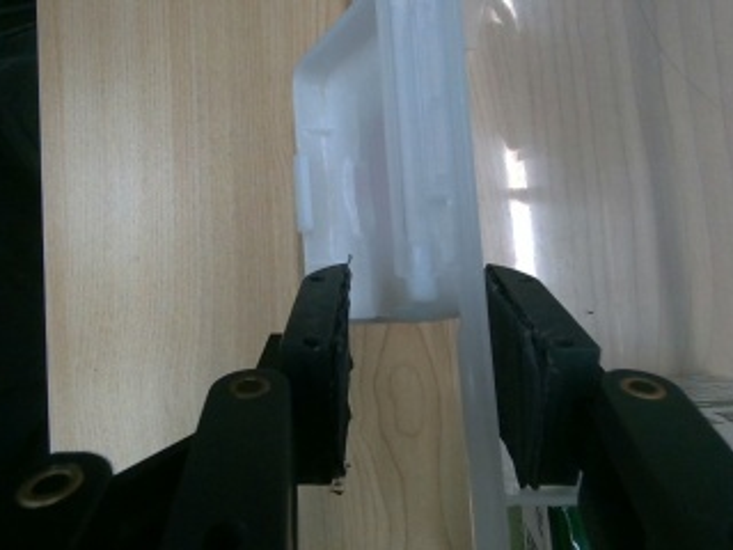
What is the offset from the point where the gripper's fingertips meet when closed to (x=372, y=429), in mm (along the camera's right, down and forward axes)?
(-9, 47, 60)

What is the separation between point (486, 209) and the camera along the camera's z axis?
17.4 cm

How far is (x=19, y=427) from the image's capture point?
225mm

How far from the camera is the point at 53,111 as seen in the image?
189 millimetres

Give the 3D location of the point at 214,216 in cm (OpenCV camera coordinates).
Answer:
(-5.5, -2.1, 18.2)

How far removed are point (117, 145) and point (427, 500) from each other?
170 mm

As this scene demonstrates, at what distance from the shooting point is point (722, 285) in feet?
0.543

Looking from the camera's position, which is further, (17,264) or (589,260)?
(17,264)

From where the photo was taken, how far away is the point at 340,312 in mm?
89

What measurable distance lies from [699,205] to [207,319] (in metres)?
0.176

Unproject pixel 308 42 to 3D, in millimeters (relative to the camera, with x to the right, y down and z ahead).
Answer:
(-21, -86, 183)

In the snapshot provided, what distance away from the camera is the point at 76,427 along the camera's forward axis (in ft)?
0.592

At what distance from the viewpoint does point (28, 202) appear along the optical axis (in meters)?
0.243

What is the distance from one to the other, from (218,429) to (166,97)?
16.1 centimetres

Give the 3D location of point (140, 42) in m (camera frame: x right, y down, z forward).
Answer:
(-0.086, -0.088, 0.189)

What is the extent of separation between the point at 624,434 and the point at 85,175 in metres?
0.194

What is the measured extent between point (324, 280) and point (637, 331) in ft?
0.399

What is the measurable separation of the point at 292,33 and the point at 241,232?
0.077m

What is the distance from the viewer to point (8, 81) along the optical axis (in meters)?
0.260

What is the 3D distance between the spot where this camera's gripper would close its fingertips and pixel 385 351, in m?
0.065

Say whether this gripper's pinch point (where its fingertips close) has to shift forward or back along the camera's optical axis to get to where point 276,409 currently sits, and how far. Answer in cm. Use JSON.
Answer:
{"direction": "back", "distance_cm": 4.6}

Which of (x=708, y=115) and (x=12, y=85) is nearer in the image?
(x=708, y=115)

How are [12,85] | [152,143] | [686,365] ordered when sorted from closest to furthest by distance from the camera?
[686,365], [152,143], [12,85]

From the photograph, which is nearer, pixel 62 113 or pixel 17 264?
pixel 62 113

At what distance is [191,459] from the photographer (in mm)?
58

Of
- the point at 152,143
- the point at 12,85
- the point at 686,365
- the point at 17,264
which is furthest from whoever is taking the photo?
the point at 12,85

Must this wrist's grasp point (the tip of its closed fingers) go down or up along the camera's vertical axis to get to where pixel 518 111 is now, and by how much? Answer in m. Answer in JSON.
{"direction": "up", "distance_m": 0.065}
